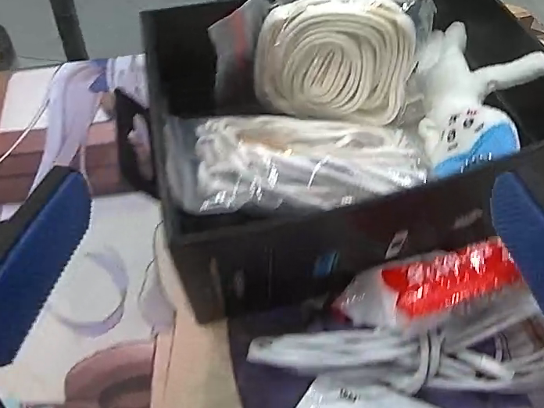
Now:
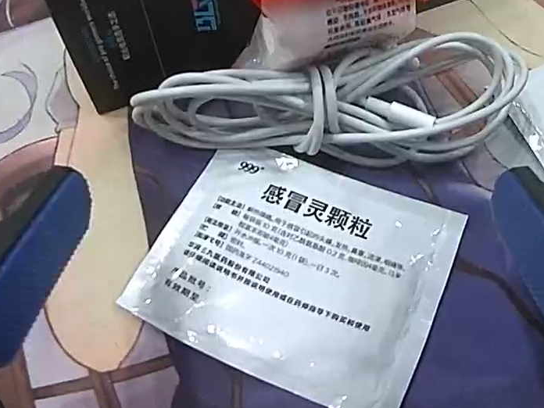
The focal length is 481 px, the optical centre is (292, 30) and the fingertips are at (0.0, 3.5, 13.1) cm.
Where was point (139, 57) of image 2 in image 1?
[251, 293]
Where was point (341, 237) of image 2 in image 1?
out of view
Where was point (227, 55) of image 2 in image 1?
[336, 285]
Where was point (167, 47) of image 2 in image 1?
[280, 286]
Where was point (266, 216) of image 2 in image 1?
out of view
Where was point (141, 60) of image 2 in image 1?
[252, 294]
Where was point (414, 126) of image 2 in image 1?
[497, 378]
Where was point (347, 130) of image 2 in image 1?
[440, 377]
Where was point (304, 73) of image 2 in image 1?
[415, 340]
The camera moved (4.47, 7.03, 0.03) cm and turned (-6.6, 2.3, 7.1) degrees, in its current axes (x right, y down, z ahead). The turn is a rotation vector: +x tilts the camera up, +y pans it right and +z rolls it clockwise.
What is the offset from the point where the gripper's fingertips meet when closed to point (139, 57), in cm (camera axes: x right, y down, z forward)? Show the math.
In image 1: (251, 293)
Lens distortion: too large to triangulate
Depth ≈ 16.4 cm
Right of the camera ≈ -5.4 cm
Down from the camera ≈ 0.9 cm
From the fingertips = (right, down, depth) − fingertips = (-5.4, 0.9, 16.4) − (0.0, 3.5, 13.1) = (-5.4, -2.6, 3.3) cm
Would closing now pinch that exact spot? no
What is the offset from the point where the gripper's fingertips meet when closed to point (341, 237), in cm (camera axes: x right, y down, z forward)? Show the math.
In image 1: out of view, so can't triangulate
Depth ≈ 13.5 cm
Right of the camera ≈ 1.5 cm
Down from the camera ≈ 6.2 cm
From the fingertips = (right, down, depth) − fingertips = (1.5, 6.2, 13.5) − (0.0, 3.5, 13.1) = (1.5, 2.7, 0.4) cm
Would closing now pinch that exact spot? no
